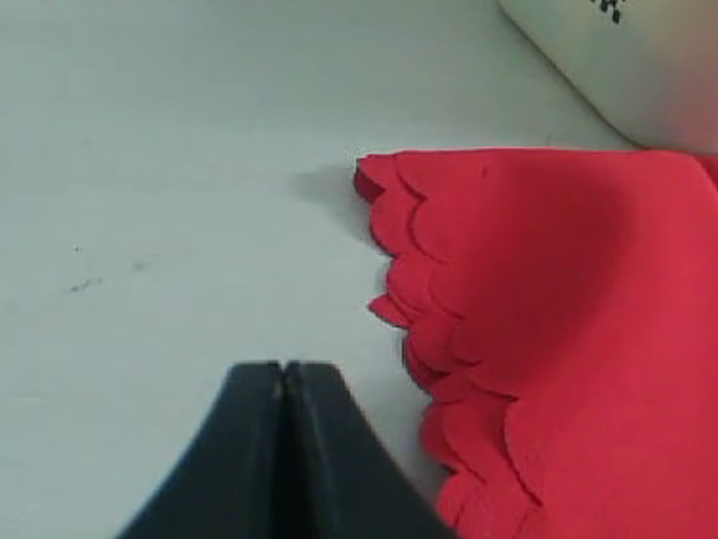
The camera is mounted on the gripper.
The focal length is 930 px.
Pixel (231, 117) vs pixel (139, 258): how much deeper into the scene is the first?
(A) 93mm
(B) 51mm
A

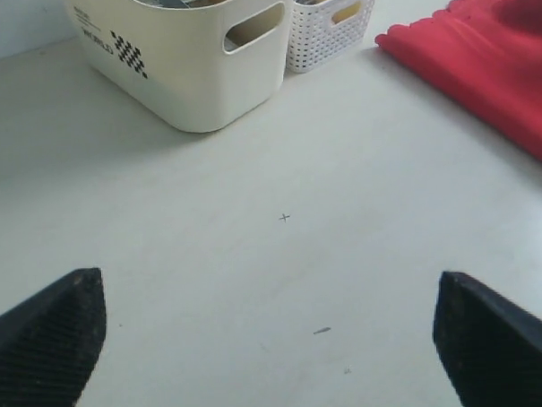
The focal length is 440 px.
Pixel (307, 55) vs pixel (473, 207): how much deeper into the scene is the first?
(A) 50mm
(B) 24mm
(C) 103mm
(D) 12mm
C

